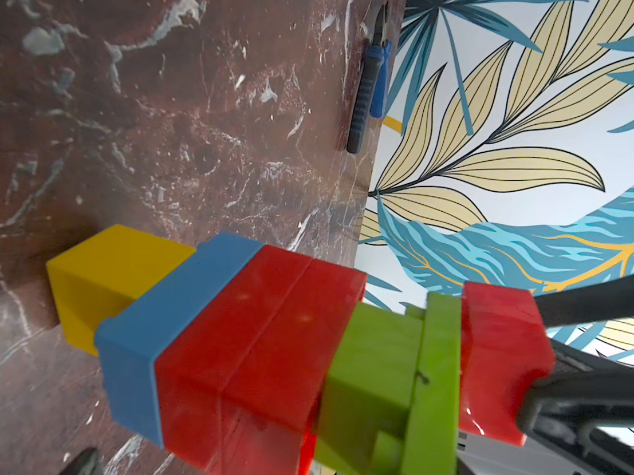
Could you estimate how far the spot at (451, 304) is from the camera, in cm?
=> 12.3 centimetres
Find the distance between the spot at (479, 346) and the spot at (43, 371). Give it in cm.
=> 14.5 centimetres
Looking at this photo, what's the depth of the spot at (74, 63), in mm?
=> 115 millimetres
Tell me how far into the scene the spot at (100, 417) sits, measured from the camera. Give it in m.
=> 0.163 metres
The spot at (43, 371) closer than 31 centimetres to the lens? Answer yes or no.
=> Yes
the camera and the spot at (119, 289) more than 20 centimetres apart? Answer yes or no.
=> No
